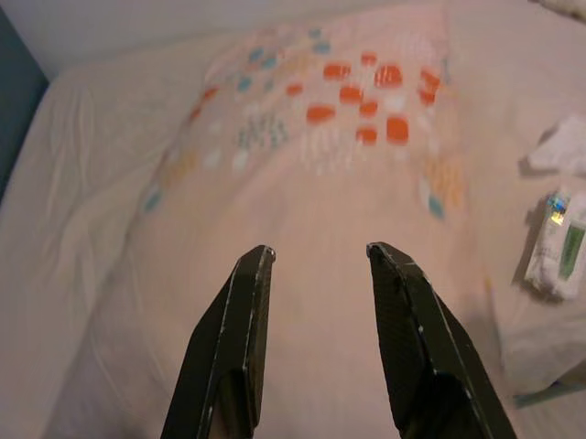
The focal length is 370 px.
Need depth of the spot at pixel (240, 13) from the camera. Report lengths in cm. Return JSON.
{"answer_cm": 83.9}
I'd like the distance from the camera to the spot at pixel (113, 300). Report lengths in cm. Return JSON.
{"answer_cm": 32.8}
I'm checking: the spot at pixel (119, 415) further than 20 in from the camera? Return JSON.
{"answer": false}
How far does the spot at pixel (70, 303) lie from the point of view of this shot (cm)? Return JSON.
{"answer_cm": 45.2}
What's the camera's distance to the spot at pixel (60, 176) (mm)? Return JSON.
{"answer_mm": 608}
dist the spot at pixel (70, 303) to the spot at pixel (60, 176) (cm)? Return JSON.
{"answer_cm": 26.4}
